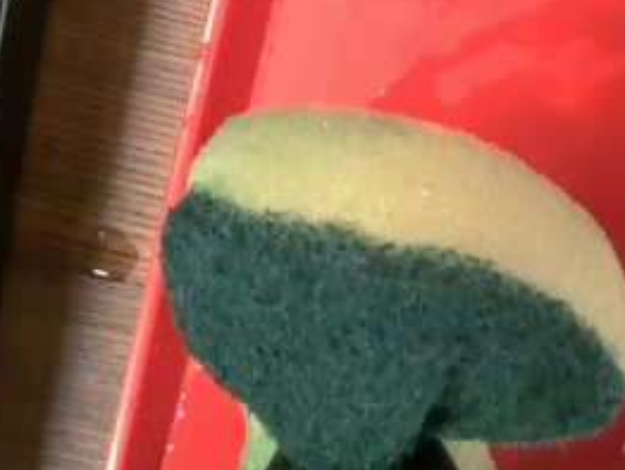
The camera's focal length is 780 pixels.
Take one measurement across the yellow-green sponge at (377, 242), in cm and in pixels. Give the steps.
Actual span ≈ 3.5 cm
Opposite edges: (327, 111), (455, 441)
Span in pixels = √((455 − 327)² + (441 − 111)²) = 354 px
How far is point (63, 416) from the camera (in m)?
0.220
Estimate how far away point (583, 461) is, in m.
0.224
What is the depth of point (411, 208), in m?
0.071
